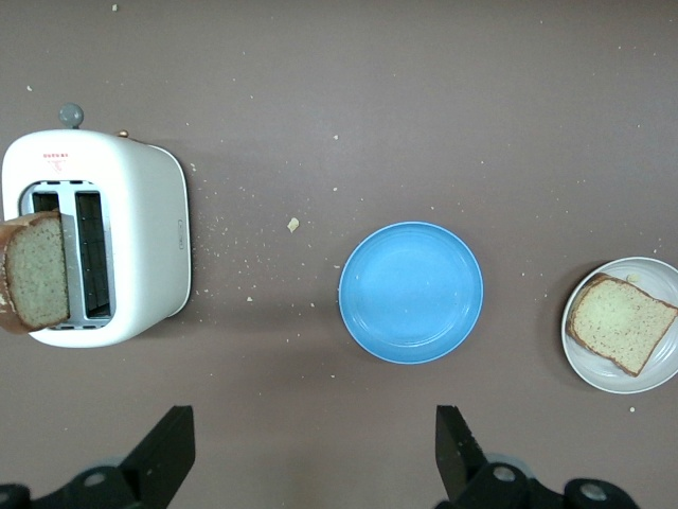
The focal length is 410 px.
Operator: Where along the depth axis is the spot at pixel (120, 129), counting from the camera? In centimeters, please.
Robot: Around 54.8 cm.
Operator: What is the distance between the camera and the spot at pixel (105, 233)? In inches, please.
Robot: Roughly 15.9 in.
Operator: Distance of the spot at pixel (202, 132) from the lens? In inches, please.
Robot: It's about 21.7 in away.
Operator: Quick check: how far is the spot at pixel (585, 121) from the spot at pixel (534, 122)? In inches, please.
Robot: Roughly 2.8 in.
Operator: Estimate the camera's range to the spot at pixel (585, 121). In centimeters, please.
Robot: It's about 56.3 cm away.
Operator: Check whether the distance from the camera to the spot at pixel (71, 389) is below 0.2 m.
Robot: no
